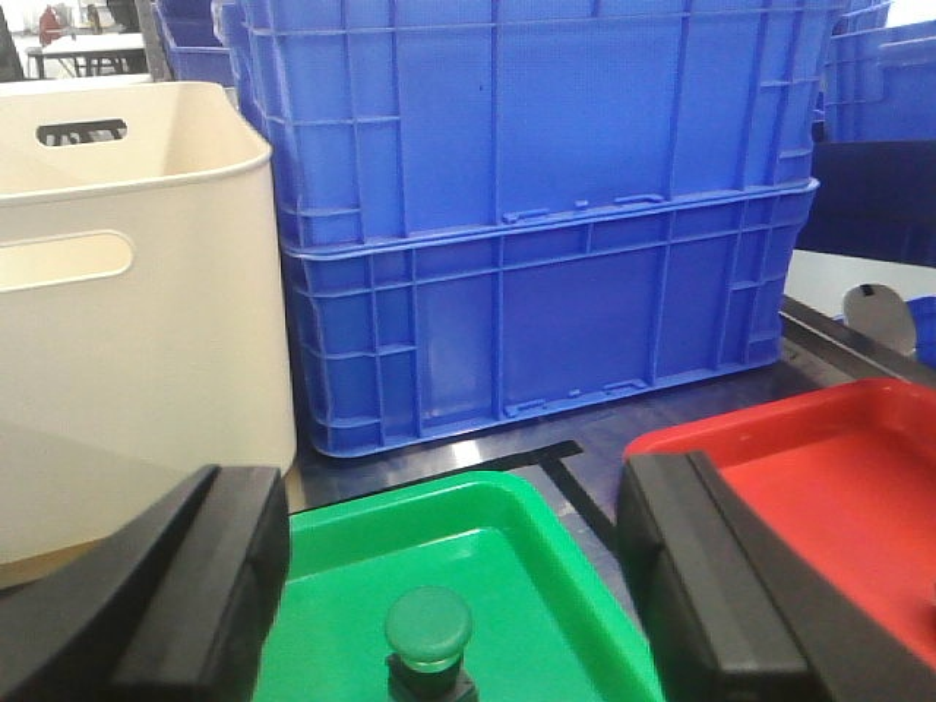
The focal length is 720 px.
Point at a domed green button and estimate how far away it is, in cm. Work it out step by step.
Position in the image: (427, 628)
Edge pixels: (405, 595), (456, 661)
Apparent span = √((456 − 405)² + (661 − 595)²) = 83 px
True span ≈ 3.5 cm
Distance = focal length × true span ÷ apparent span = 720 × 3.5 ÷ 83 = 30.4 cm
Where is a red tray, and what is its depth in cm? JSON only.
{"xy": [834, 464], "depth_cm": 50.9}
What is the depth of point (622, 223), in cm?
52.0
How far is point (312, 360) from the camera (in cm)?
50.0
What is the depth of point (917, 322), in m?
0.68
